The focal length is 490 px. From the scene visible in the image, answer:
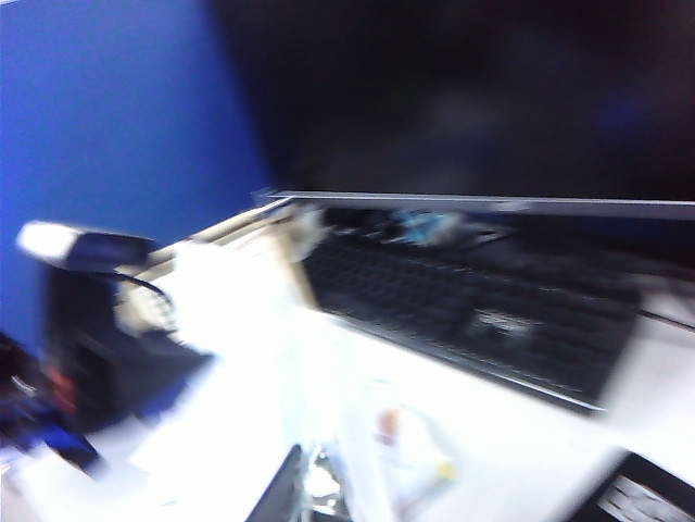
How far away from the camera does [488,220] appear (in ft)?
2.135

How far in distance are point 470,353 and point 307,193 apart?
272 mm

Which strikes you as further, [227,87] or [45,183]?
[227,87]

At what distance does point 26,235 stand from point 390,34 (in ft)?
1.037

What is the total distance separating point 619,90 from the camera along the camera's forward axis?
35.9 cm

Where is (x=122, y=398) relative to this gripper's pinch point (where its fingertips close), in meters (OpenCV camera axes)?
(-0.118, 0.039, 0.177)

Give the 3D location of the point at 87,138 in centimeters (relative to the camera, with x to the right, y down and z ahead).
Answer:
(-35.9, -16.2, 66.8)

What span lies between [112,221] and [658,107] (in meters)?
0.672

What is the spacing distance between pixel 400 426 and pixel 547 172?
24.8 cm

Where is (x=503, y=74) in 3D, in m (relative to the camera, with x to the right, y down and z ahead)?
(0.119, -0.147, 0.395)

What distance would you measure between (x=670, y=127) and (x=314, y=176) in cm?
35.4

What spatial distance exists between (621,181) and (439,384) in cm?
24.7

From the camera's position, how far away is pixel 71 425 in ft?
0.861

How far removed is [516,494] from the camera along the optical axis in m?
0.385

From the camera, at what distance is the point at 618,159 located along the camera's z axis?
1.279ft

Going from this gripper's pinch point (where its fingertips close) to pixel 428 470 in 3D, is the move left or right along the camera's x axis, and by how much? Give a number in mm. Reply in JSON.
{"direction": "right", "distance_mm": 66}

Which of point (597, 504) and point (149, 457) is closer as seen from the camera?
point (597, 504)

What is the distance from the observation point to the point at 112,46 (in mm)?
660

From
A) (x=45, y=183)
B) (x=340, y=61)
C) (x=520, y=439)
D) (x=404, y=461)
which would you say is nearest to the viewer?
(x=404, y=461)

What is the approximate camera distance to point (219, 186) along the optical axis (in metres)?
0.819

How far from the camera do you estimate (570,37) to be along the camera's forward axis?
0.354 meters

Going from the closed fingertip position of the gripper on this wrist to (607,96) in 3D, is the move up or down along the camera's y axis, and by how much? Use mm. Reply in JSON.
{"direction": "up", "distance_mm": 157}

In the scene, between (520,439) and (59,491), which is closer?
(520,439)

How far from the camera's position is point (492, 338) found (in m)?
0.472

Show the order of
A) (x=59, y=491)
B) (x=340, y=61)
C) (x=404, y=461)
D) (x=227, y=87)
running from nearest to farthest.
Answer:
(x=404, y=461)
(x=340, y=61)
(x=59, y=491)
(x=227, y=87)

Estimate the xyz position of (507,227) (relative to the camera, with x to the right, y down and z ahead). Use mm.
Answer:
(188, -39, 605)

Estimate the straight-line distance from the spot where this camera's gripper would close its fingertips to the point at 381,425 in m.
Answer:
0.303
